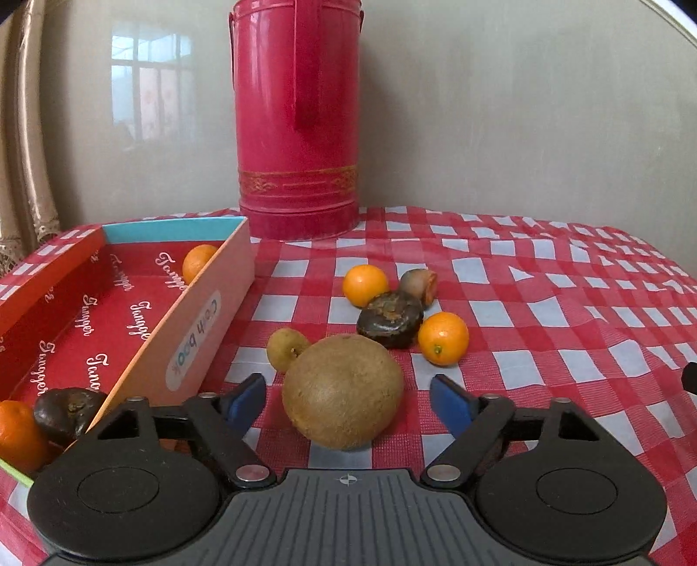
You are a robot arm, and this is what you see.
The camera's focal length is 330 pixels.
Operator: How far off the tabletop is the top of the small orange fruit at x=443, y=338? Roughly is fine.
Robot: 3cm
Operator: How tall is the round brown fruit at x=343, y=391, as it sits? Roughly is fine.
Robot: 4cm
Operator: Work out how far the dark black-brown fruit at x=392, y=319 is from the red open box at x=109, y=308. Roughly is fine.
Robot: 24cm
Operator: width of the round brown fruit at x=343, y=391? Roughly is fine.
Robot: 5cm
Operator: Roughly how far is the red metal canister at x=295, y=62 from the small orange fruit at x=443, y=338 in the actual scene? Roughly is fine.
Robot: 25cm
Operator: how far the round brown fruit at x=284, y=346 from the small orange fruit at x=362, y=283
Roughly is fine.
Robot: 8cm
